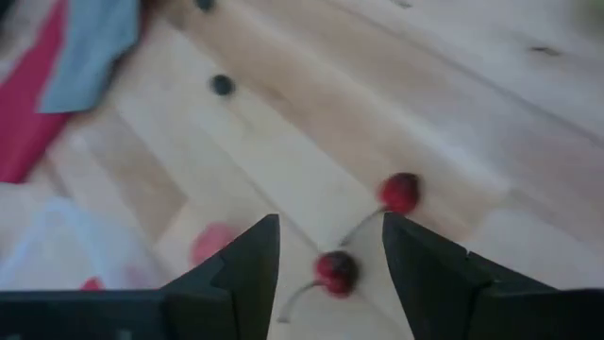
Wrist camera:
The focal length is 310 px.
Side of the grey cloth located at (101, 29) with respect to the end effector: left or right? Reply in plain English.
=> From the hand's current position, the grey cloth located at (101, 29) is to the left.
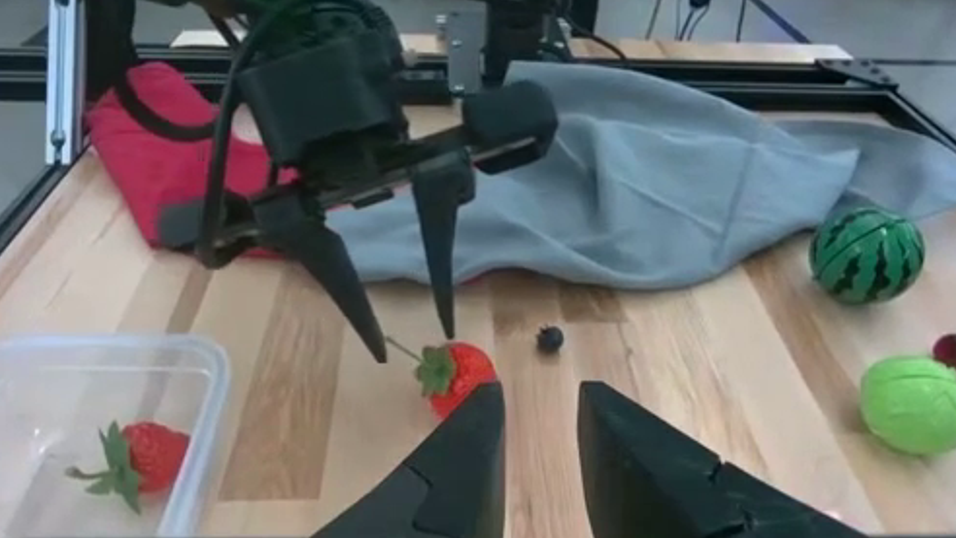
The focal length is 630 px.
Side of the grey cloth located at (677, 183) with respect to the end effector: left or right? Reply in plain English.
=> From the hand's current position, the grey cloth located at (677, 183) is to the right.
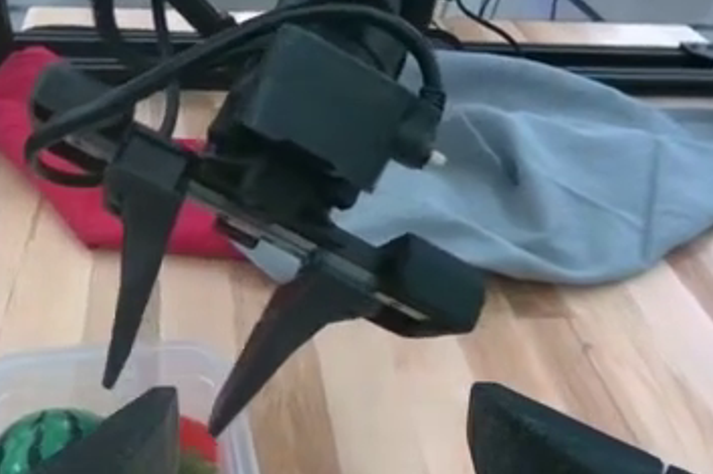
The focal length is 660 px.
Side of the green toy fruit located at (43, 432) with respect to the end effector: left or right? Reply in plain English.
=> From the hand's current position, the green toy fruit located at (43, 432) is to the left.
